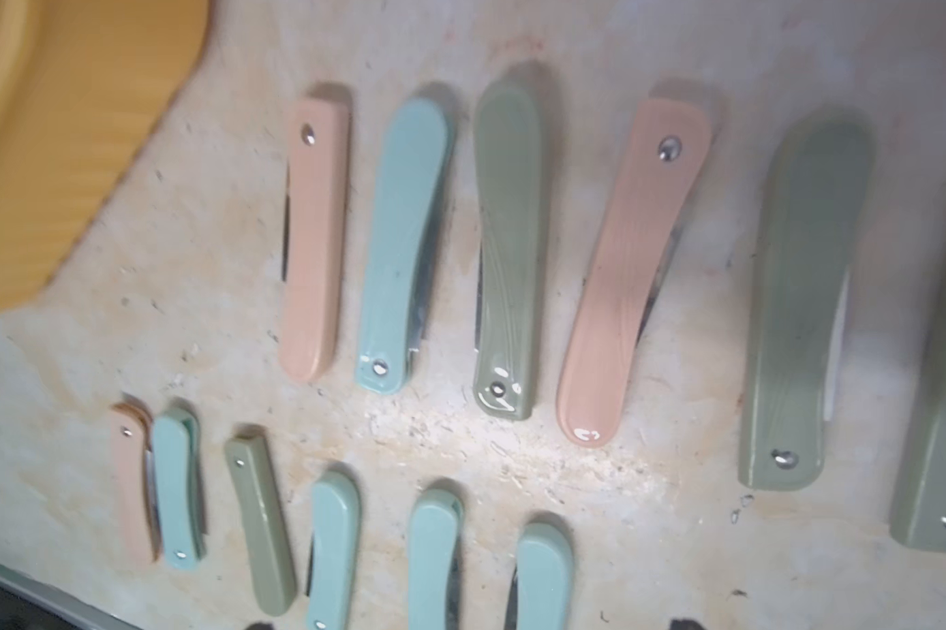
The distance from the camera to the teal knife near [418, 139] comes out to 6 inches.
